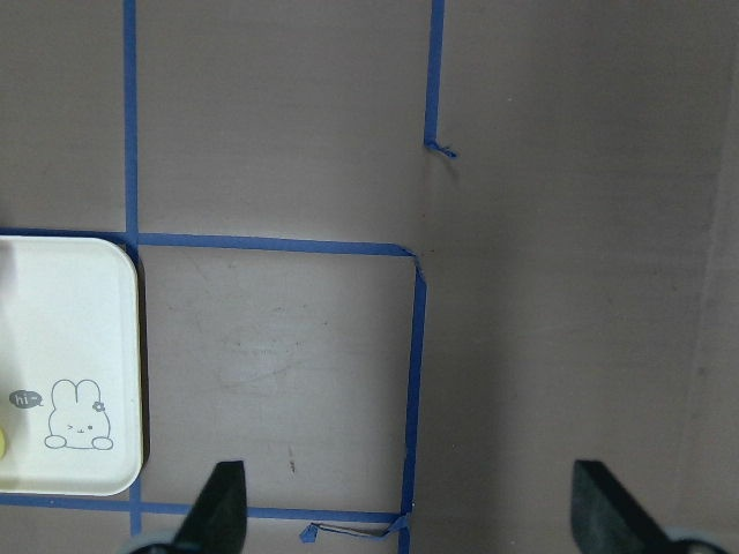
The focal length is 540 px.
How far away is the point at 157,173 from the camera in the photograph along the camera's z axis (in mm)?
434

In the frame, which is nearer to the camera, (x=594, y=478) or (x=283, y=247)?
(x=594, y=478)

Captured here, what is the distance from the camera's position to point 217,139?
16.95 inches

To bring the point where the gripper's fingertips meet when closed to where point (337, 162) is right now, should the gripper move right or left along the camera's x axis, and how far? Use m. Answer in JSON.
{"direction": "left", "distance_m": 0.040}

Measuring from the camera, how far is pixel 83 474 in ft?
1.54

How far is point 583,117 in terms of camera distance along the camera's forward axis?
428mm

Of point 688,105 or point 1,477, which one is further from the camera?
point 1,477

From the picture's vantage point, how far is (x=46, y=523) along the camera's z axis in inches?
18.75

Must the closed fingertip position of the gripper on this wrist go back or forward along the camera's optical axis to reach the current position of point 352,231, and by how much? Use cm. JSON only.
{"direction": "forward", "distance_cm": 28.1}

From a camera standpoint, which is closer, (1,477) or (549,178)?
(549,178)

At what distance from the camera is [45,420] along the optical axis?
46.2 cm

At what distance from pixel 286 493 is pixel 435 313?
0.681ft

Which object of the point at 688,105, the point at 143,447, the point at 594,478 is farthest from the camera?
the point at 143,447

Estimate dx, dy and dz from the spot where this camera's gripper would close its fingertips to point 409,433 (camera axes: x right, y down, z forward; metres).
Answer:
(0.020, 0.077, 0.306)

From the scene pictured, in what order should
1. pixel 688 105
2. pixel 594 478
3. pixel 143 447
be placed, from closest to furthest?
pixel 594 478 → pixel 688 105 → pixel 143 447

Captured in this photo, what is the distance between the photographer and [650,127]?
16.90 inches

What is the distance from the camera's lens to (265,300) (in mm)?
449

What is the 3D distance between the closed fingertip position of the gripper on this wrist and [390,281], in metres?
0.29

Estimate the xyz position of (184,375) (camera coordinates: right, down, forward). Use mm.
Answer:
(-161, 82, 458)

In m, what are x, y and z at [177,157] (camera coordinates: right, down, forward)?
(-0.157, -0.098, 0.432)

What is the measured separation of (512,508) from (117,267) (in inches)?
15.70

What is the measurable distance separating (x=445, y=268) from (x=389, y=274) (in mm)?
46

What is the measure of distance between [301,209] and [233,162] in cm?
6.6

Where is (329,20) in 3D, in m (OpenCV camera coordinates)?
(-0.033, -0.202, 0.418)

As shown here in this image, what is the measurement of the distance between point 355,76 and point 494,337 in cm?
24.2

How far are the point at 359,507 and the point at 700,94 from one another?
1.468 ft

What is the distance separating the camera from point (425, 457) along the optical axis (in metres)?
0.47
